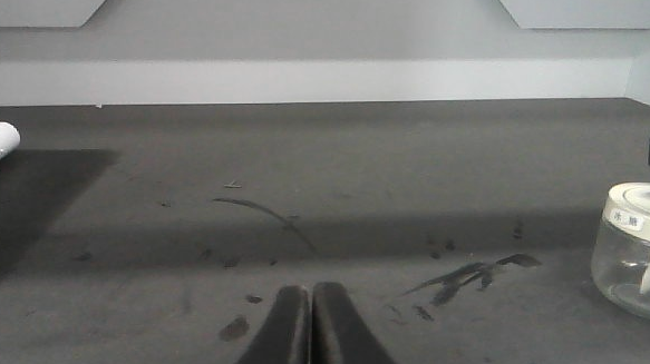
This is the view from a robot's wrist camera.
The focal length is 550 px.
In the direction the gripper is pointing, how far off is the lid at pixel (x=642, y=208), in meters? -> Around 0.25 meters
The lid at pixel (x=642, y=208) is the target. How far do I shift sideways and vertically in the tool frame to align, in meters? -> 0.24 meters to the right, then 0.09 meters down
